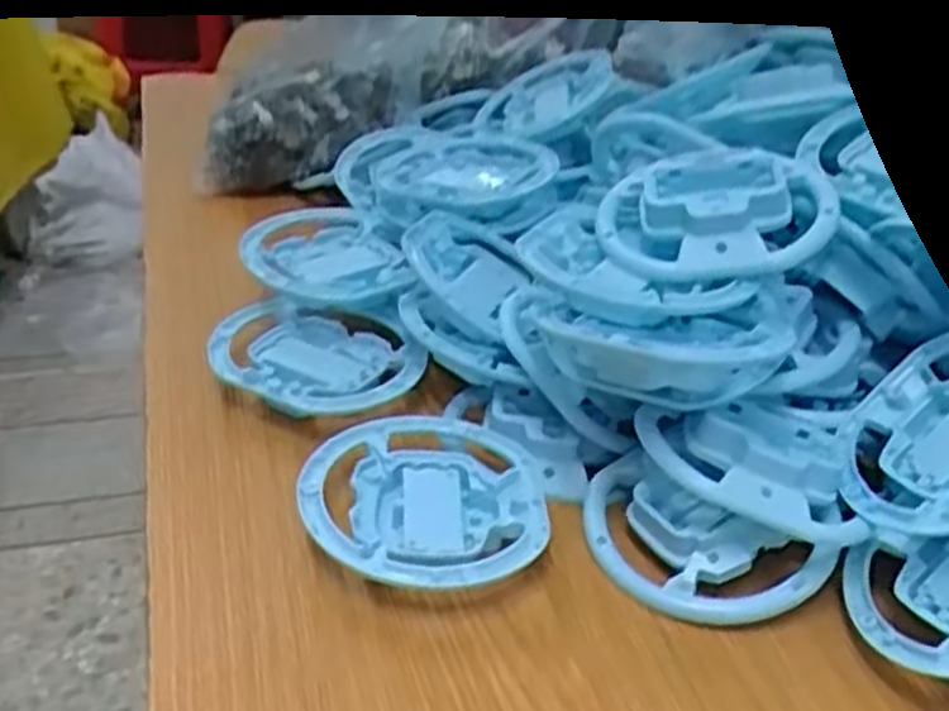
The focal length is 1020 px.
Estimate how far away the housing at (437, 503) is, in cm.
43.3
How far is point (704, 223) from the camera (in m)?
0.432
